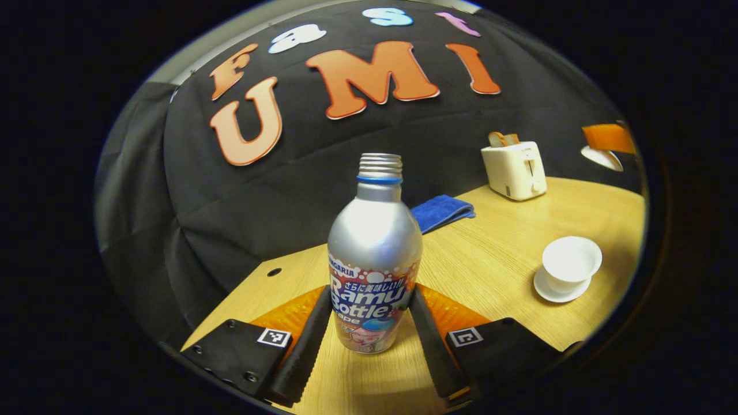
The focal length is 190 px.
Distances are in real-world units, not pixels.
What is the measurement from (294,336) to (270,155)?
0.526 metres

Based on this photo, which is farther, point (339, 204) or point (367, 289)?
point (339, 204)

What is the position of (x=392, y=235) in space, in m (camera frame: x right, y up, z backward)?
(0.012, -0.014, -0.093)

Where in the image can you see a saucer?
[558,290]

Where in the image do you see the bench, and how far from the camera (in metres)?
(507, 230), 0.280 metres

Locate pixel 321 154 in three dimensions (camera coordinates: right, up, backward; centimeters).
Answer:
(-12.7, 17.6, -46.9)

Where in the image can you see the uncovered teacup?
(571,262)

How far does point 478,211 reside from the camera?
1.335 ft

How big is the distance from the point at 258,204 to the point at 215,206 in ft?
0.670

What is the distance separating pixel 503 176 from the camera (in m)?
0.386

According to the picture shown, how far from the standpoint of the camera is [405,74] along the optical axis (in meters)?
0.399

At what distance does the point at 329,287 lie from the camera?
13.5cm

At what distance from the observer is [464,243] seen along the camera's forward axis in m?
0.310

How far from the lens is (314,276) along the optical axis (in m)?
0.391

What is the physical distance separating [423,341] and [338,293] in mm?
65

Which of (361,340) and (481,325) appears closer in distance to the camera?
(481,325)

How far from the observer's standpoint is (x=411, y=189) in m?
0.531

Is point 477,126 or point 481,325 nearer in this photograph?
point 481,325

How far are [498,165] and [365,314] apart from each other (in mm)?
506

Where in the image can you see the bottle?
(373, 259)

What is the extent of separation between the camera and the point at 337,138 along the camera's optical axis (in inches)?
17.99
